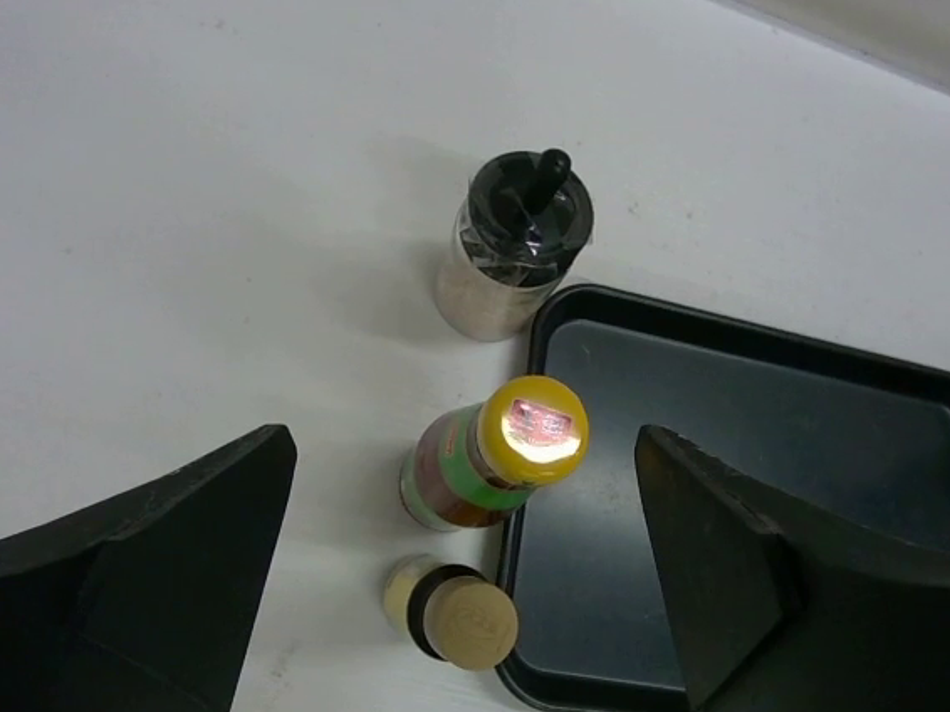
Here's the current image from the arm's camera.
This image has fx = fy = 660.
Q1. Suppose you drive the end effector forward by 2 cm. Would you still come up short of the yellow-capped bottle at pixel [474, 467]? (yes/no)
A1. yes

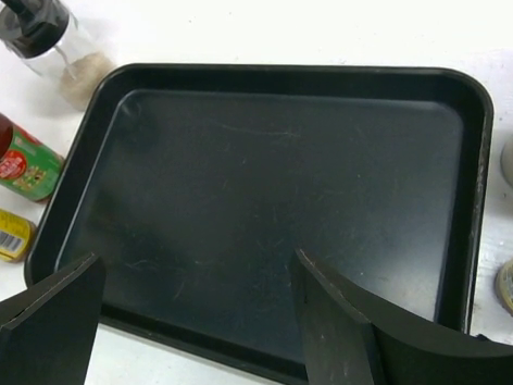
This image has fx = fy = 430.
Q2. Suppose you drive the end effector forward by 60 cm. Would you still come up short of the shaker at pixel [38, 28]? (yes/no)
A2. no

